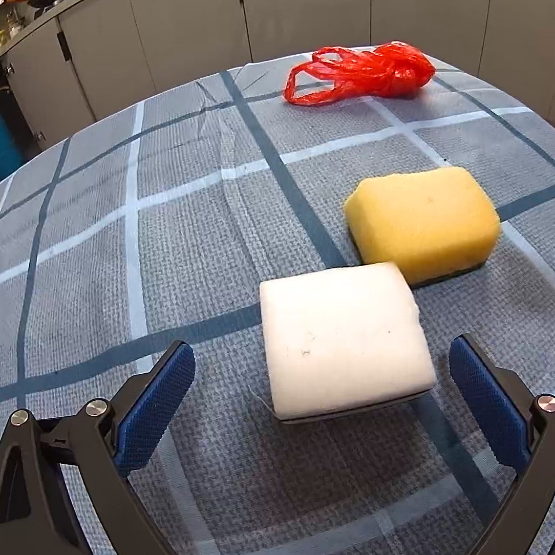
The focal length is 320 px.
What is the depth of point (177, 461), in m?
0.098
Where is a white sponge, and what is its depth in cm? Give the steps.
Location: (343, 337)
Edge pixels: (265, 355), (421, 325)
Apparent size = √((421 − 265)² + (355 − 325)²) = 159 px
Real size ≈ 5.6 cm
Depth = focal length × real size / apparent size = 320 × 5.6 / 159 = 11.3 cm
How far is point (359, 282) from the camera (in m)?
0.119
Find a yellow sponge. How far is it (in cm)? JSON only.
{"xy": [422, 219], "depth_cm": 13.4}
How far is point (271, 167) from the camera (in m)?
0.206
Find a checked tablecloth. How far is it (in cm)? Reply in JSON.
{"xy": [117, 233], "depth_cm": 17.6}
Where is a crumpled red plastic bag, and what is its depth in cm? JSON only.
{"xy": [364, 71], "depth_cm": 24.7}
